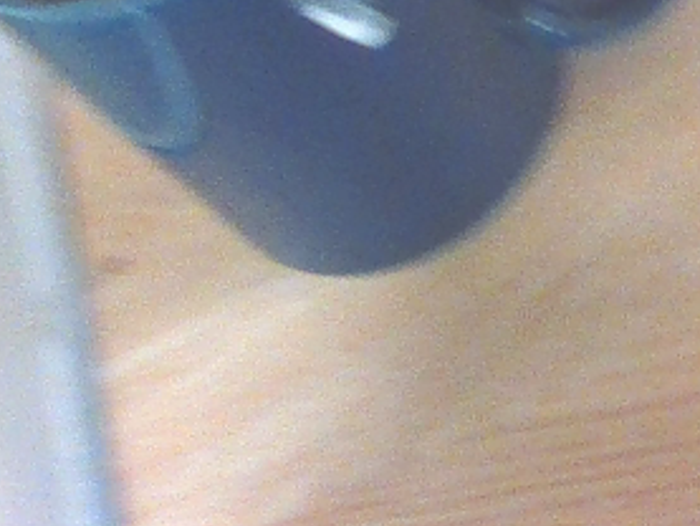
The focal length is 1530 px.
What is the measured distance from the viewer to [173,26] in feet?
0.745

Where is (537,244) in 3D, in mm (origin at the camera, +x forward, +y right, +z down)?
(281, 34, -3)

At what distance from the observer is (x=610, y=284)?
27.2cm

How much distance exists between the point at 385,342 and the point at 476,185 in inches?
1.34

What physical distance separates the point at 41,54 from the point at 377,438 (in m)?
0.091

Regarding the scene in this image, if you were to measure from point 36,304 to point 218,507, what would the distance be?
67 millimetres

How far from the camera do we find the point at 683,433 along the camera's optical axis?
255 millimetres

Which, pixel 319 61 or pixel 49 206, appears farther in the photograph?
pixel 49 206

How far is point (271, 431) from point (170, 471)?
0.022 m

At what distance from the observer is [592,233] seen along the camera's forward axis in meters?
0.277

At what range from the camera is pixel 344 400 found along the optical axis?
0.285m

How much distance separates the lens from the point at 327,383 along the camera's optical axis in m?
0.289

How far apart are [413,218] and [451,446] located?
42 millimetres

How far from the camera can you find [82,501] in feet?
0.981

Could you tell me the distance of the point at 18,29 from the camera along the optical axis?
0.771 ft

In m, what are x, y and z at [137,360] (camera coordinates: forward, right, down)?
(0.310, -0.043, 0.019)

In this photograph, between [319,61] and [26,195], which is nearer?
[319,61]

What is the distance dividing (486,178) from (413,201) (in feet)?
0.049

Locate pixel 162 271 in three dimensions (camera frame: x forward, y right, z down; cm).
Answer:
(31.7, -3.8, 0.2)

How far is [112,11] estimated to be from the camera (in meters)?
0.223
